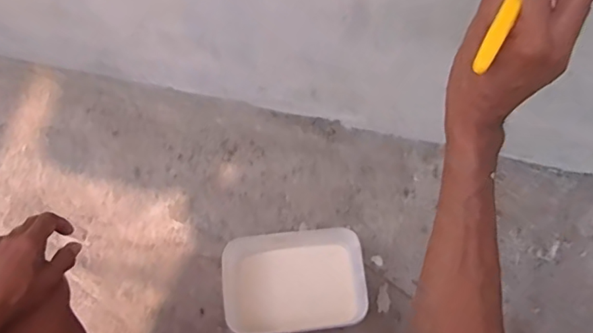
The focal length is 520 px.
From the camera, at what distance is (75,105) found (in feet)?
2.999

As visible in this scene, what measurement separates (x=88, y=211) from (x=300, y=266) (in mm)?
365

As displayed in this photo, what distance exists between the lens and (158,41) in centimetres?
77.3

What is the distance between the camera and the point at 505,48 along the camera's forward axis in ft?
1.237

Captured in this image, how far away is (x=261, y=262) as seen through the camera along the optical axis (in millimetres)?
805

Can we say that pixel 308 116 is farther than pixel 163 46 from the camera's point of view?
Yes

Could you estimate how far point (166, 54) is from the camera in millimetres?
802

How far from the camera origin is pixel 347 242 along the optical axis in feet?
2.448

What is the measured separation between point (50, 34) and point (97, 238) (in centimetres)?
32.9

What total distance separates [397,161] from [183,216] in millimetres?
366

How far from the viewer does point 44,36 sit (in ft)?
2.725

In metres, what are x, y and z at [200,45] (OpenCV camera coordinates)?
(-0.138, -0.173, 0.756)

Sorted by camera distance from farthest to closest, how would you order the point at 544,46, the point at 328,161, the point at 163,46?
the point at 328,161 → the point at 163,46 → the point at 544,46

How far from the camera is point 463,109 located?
407 mm

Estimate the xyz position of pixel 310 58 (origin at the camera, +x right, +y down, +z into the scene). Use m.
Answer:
(0.019, -0.149, 0.734)

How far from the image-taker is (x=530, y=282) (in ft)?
2.686

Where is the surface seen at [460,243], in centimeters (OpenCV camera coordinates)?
(12.7, 6.0, 40.1)

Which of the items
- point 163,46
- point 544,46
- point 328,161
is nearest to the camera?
point 544,46

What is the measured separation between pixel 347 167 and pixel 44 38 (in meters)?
0.528

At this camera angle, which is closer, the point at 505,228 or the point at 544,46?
the point at 544,46

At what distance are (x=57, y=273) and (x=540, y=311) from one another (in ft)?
2.265

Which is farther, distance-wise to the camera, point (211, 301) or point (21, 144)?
point (21, 144)

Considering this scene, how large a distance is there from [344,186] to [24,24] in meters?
0.562
